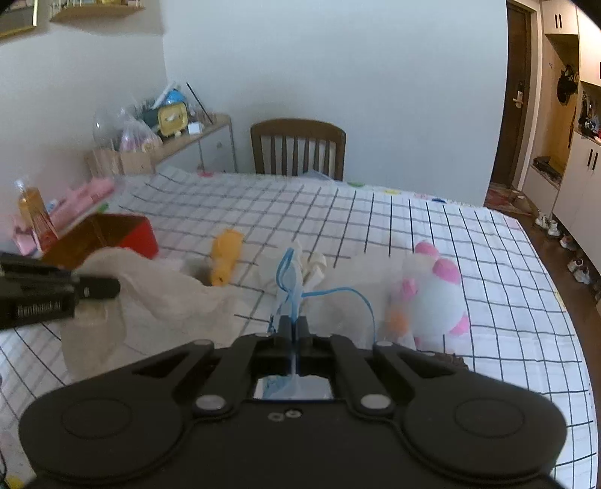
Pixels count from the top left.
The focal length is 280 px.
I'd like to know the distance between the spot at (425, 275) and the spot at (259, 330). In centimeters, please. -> 18.9 centimeters.
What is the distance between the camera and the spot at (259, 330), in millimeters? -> 310 millimeters.
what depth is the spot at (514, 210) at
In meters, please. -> 1.988 meters.
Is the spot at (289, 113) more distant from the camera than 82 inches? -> No.
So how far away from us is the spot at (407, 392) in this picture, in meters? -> 0.062 meters.
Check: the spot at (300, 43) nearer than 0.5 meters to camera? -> No.
